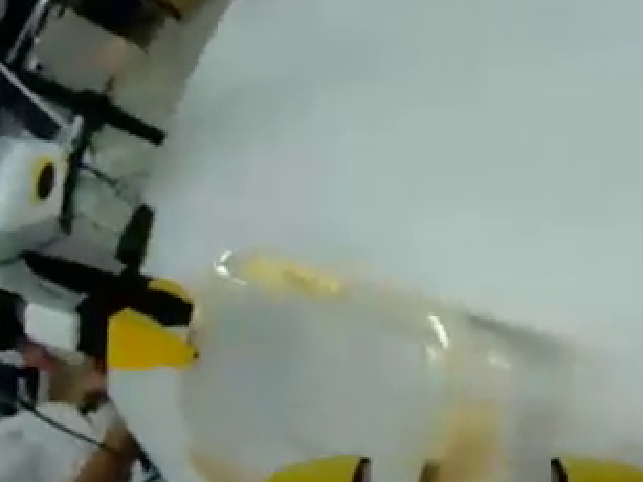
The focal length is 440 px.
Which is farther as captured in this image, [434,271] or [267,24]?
[267,24]

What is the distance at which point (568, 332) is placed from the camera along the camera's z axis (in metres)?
0.163

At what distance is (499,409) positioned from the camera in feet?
0.579

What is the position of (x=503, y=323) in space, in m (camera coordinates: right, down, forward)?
(0.082, 0.038, 0.187)

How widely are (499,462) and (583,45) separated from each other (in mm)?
220

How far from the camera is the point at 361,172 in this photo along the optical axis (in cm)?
29.2

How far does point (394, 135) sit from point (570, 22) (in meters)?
0.132

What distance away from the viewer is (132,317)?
0.710 ft

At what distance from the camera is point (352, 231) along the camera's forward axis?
0.281m

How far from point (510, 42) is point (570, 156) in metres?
0.093

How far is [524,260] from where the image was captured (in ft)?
0.616

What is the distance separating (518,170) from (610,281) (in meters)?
0.076

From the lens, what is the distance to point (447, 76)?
260mm

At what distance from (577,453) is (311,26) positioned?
1.447 ft

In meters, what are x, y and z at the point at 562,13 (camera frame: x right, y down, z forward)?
(0.131, -0.138, 0.207)

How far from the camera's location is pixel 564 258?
0.567 feet

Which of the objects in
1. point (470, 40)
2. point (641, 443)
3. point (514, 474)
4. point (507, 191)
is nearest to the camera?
point (641, 443)

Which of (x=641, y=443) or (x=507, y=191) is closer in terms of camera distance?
(x=641, y=443)

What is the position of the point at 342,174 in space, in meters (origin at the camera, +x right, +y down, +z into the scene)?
(0.014, -0.045, 0.306)

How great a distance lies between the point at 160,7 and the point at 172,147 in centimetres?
458.4

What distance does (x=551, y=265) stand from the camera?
0.177 meters

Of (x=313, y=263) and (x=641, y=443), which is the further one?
(x=313, y=263)

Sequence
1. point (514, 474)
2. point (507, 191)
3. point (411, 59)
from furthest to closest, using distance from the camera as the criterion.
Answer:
point (411, 59)
point (507, 191)
point (514, 474)
